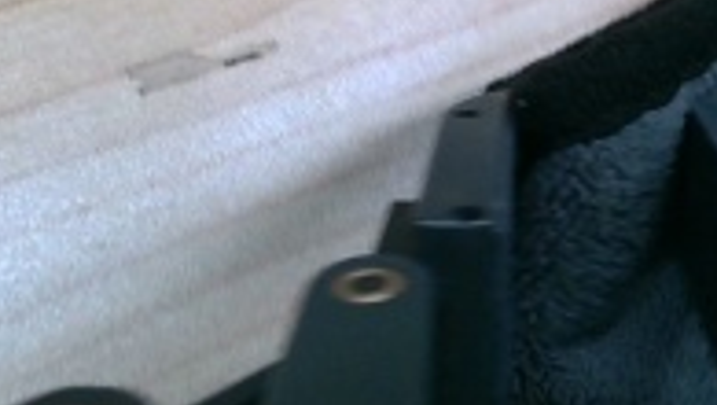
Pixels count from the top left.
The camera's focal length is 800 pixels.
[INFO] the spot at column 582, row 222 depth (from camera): 8.8 centimetres
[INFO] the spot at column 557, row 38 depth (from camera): 12.5 centimetres
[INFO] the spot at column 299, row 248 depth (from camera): 10.7 centimetres
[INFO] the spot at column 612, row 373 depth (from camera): 8.7 centimetres
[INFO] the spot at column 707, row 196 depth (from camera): 8.3 centimetres
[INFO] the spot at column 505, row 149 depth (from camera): 8.5 centimetres
